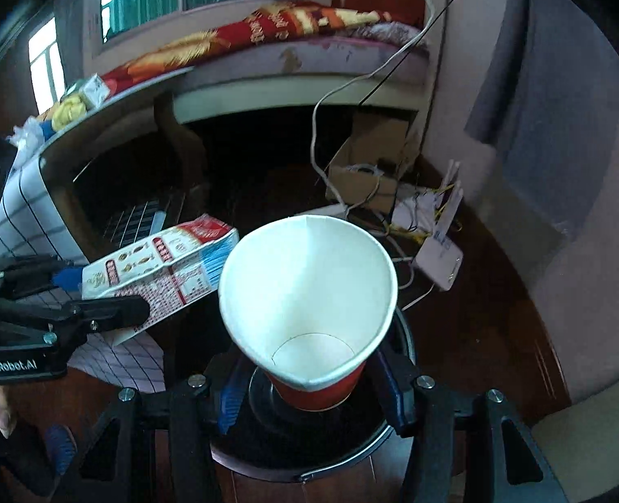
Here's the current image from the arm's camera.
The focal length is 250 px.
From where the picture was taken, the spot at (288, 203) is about 73 cm away.
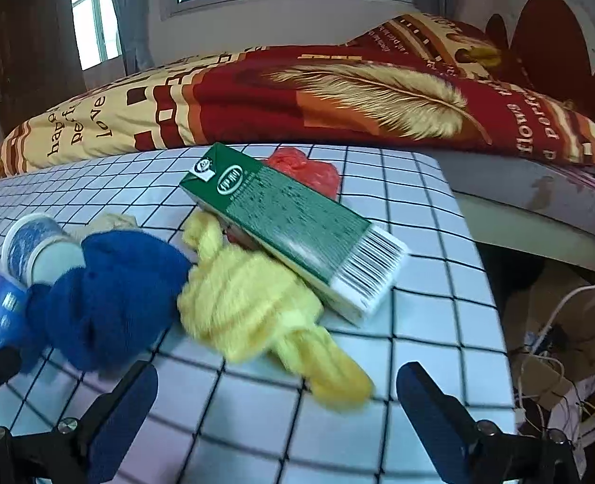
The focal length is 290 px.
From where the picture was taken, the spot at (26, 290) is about 12 cm away.
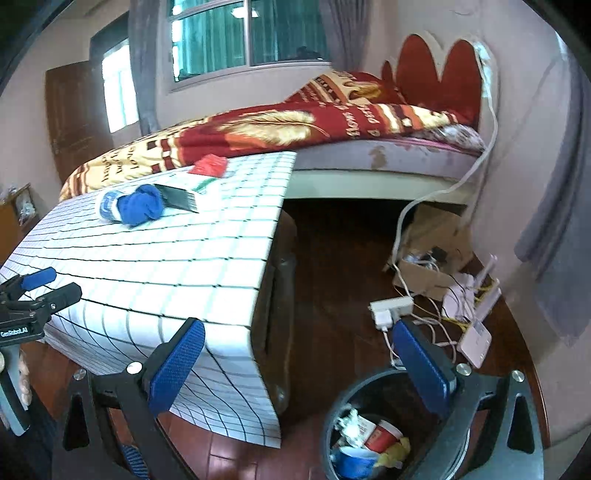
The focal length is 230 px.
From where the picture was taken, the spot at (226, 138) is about 57 cm away.
